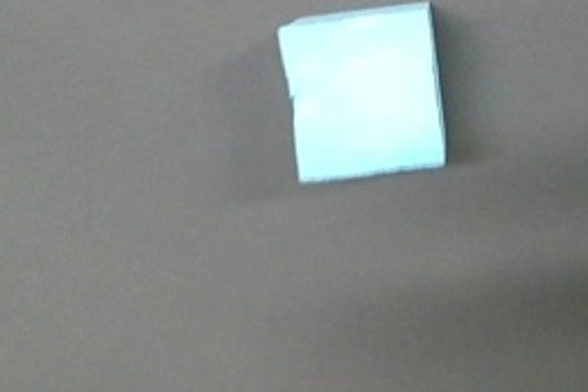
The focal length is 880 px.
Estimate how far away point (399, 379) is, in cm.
42.6
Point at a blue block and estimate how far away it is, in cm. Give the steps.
Location: (358, 66)
Edges: (353, 12), (373, 172)
Size in pixels = sqrt((373 - 353)^2 + (172 - 12)^2) = 161 px
True size ≈ 6.2 cm
Distance = focal length * true size / size in pixels = 880 * 6.2 / 161 = 33.9 cm
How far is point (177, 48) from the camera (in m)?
0.40
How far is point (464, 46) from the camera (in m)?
0.39
